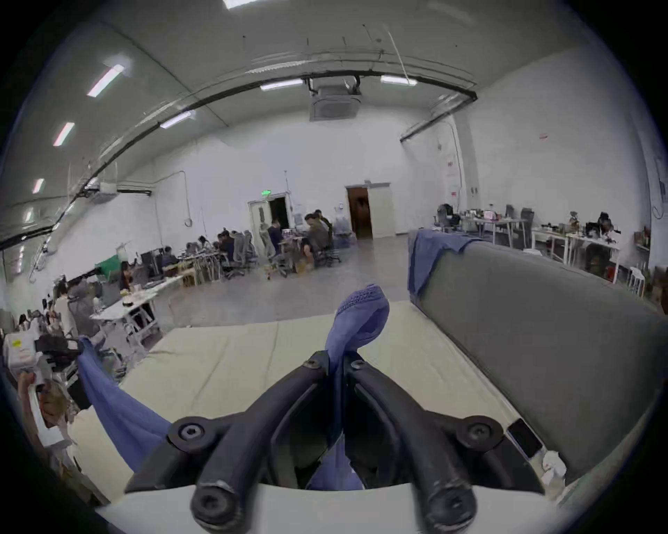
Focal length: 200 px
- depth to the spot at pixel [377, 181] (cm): 670
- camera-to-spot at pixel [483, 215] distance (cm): 413
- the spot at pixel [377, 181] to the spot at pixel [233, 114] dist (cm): 576
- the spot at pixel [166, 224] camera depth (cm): 616
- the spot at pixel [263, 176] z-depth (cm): 628
